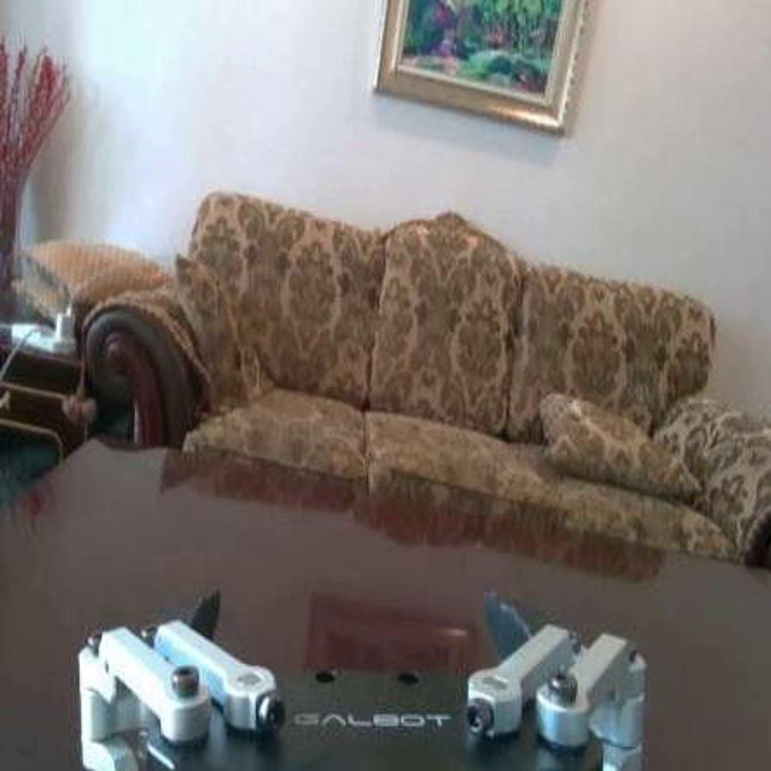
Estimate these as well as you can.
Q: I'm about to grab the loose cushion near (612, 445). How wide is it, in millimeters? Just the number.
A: 217
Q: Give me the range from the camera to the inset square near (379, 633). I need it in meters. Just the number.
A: 0.754
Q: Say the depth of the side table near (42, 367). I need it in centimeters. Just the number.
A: 170.2
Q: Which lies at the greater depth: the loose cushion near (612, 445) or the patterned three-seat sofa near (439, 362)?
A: patterned three-seat sofa
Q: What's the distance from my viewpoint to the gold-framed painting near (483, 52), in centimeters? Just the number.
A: 229.7
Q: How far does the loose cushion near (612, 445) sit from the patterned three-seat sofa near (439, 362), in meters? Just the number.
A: 0.647
